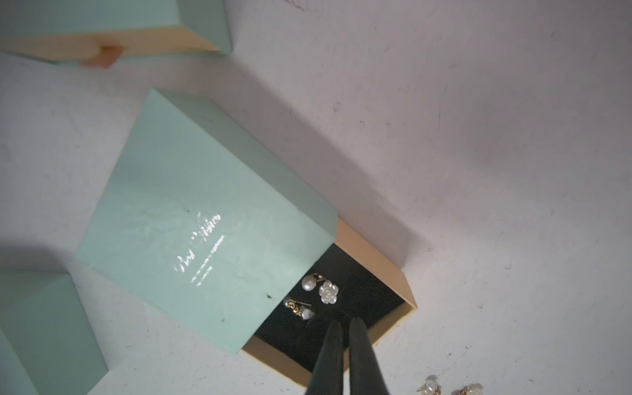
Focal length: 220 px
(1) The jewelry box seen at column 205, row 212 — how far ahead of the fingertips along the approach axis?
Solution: about 24mm
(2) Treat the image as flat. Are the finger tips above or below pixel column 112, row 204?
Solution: below
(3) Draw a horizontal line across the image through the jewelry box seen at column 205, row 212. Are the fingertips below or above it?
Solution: below
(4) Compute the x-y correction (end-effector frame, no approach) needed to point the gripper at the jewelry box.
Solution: 58mm left, then 41mm up
